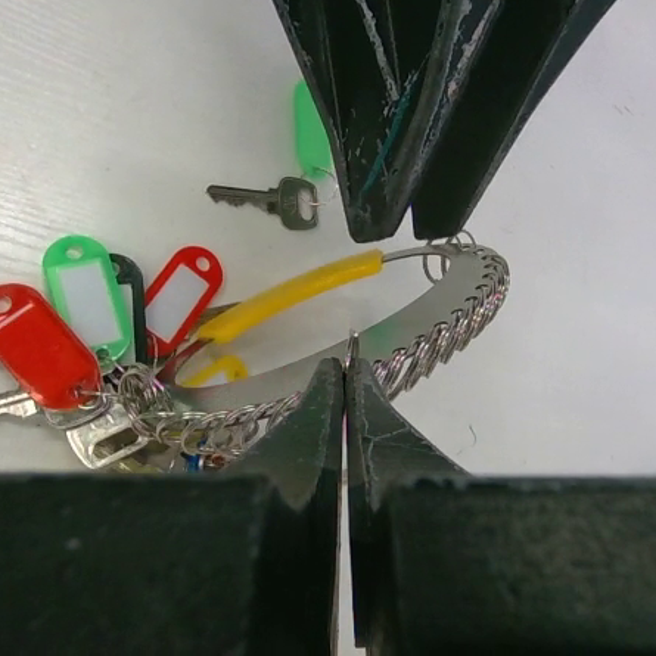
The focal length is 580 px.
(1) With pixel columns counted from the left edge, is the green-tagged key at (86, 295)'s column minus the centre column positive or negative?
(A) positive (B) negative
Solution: B
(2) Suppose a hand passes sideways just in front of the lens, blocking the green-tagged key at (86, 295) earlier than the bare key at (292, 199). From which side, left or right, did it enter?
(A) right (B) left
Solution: B
